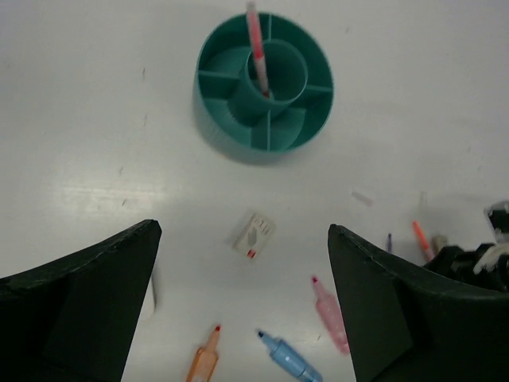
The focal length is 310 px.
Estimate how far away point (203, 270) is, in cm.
38.5
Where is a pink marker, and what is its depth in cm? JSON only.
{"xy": [328, 306], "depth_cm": 41.8}
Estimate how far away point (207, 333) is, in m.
0.383
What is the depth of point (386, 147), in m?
0.465
